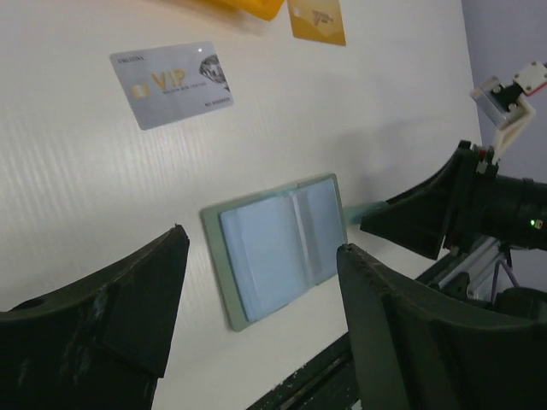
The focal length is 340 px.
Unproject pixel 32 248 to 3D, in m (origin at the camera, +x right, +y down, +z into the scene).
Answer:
(-0.141, 0.023, 0.191)

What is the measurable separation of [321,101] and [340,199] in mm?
107

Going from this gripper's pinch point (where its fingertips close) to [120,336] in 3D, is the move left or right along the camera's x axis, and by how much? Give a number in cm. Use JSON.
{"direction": "left", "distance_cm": 3.4}

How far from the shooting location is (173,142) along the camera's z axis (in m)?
0.249

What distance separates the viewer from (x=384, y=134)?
428mm

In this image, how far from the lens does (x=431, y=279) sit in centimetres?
49.1

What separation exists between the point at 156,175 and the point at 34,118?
7.8 cm

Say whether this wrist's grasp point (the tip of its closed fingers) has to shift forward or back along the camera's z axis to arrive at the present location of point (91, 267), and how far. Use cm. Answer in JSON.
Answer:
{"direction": "forward", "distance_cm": 6.0}

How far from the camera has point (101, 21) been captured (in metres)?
0.220

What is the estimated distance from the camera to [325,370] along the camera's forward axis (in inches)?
13.59

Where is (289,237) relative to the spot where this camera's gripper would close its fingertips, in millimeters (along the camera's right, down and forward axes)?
(19, 8, 164)

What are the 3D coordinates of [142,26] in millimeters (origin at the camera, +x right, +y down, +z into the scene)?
(-96, -131, 237)

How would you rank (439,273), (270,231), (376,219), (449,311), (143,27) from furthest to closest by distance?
(439,273), (376,219), (270,231), (143,27), (449,311)

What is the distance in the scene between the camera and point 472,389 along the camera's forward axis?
54 millimetres

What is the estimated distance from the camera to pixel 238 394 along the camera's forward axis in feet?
0.896

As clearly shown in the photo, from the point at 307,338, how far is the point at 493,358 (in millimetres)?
297

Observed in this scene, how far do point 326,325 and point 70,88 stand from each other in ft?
0.979

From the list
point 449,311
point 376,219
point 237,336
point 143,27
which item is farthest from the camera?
point 376,219

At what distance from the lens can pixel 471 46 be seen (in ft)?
2.095

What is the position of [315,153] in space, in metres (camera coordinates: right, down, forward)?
(0.041, -0.058, 0.345)

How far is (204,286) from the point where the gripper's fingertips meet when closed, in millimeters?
127

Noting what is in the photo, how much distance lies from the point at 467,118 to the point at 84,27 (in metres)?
0.621

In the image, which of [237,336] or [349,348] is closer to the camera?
[237,336]

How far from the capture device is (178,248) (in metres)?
0.137

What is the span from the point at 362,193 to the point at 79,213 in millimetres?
293

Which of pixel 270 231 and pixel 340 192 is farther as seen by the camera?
pixel 340 192

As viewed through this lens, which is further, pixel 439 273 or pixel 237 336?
pixel 439 273
